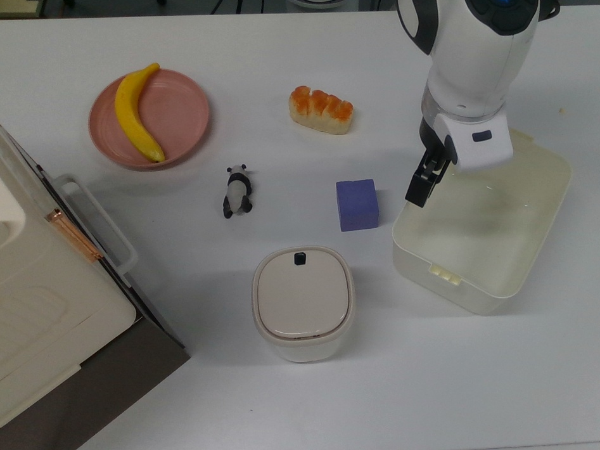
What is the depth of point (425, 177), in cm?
69.7
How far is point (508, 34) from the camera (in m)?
0.494
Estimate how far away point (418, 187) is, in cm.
71.6
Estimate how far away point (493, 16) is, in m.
0.489
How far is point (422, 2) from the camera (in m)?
0.551
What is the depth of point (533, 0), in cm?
49.8
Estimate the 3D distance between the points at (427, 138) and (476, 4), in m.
0.209
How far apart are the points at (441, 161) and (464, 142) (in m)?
0.101
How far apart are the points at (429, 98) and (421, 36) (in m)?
0.068
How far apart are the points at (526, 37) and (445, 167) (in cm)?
24.6
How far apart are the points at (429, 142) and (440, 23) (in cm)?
16.6
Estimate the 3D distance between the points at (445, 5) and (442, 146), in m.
0.181
